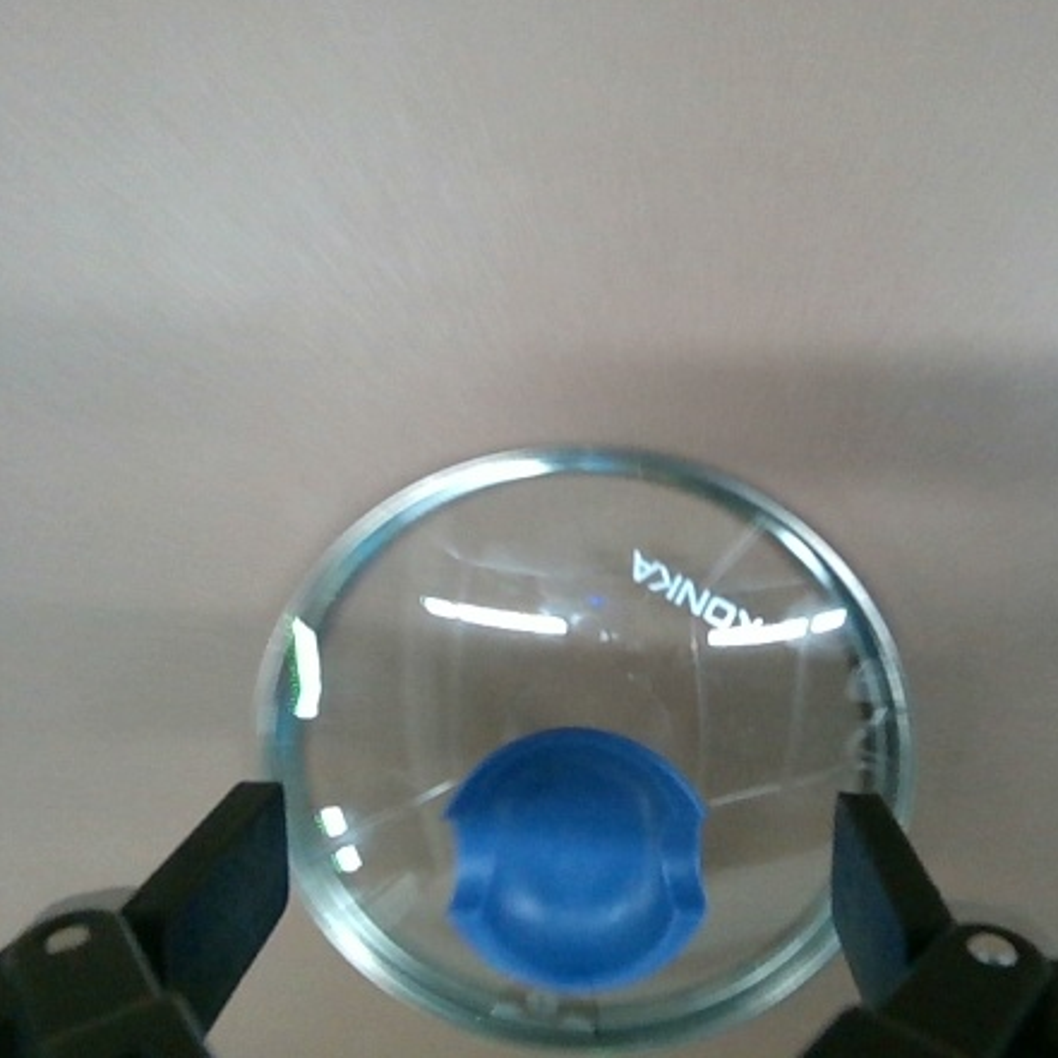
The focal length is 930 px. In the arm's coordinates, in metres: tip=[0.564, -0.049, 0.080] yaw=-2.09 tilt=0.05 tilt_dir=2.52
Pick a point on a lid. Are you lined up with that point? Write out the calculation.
Lid: at (576, 692)
Going straight down, the gripper lands at: (570, 771)
Offset right in the picture: about -0.002 m
Offset up in the picture: about -0.002 m
Picture right, in the arm's axes = (cos(yaw), sin(yaw)) = (cos(-2.09), sin(-2.09)) = (-0.496, -0.868)
Picture up, in the arm's axes = (-sin(yaw), cos(yaw)) = (0.868, -0.496)
Move = offset right * picture right + offset up * picture up = -0.002 * (-0.496, -0.868) + (-0.002) * (0.868, -0.496) = (-0.001, 0.003) m
Target = tip + move = (0.564, -0.049) + (-0.001, 0.003) = (0.563, -0.046) m
Distance to move = sqrt((-0.001)^2 + 0.003^2) = 0.003 m
Lined up (within 0.02 m)? 0.003 < 0.02, so yes
